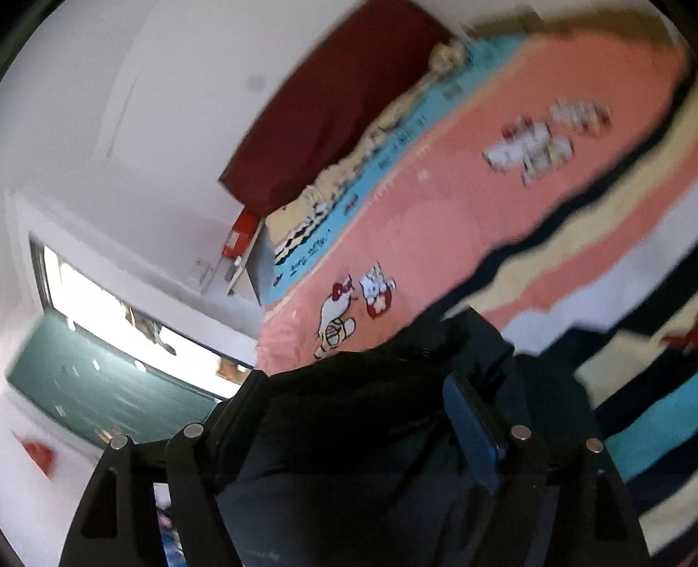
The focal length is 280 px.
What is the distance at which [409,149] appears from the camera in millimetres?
801

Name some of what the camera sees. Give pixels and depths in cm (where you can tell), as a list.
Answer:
- blanket (510, 194): 38.2 cm
- bright window (123, 322)
- red box (239, 236): 152.3 cm

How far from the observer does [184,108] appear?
1262 millimetres

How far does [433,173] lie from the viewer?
61.7 centimetres

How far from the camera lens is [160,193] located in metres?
1.548

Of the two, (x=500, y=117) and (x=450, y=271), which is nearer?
(x=450, y=271)

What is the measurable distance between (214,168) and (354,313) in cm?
151.1

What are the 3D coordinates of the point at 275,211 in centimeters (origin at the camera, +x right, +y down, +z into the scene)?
(-43.0, -42.1, 156.5)

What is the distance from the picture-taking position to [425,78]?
3.175 ft

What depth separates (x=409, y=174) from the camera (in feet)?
2.352

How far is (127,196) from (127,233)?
355 mm

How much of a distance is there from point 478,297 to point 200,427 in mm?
357

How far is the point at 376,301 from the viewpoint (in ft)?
1.834

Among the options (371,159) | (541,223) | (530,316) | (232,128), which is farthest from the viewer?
(232,128)

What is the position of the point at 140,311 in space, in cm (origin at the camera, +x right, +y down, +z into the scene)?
(-120.3, 14.1, 127.8)

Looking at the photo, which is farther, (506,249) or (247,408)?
(506,249)

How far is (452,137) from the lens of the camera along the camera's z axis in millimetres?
627

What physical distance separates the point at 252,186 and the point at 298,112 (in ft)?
1.686
